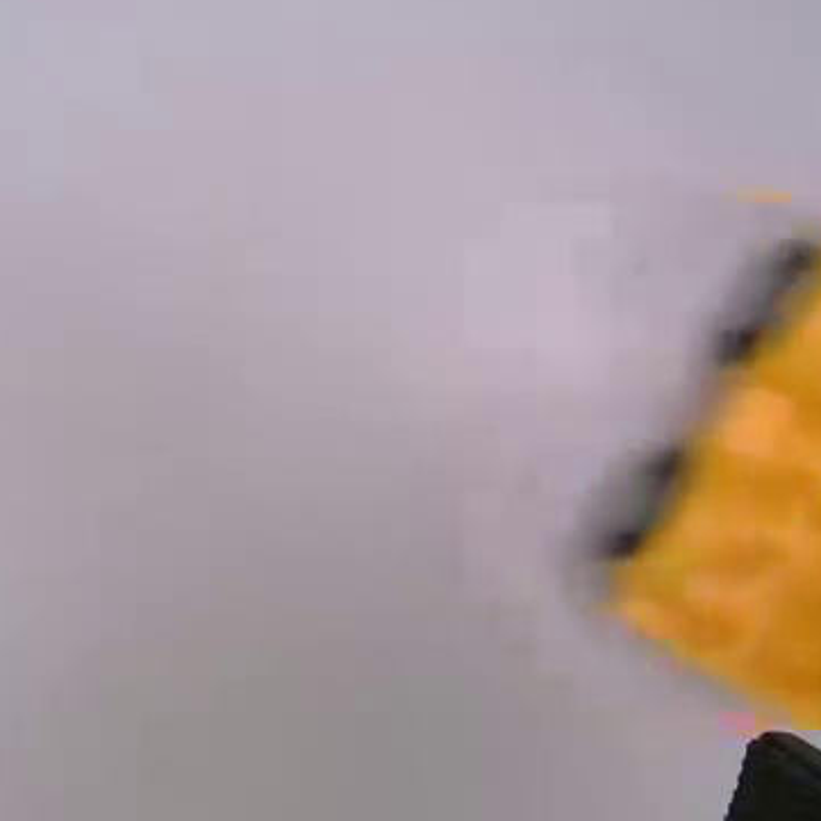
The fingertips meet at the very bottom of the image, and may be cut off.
Current distance from fingertips to the vehicle seen at x=806, y=515, in millimetres?
127
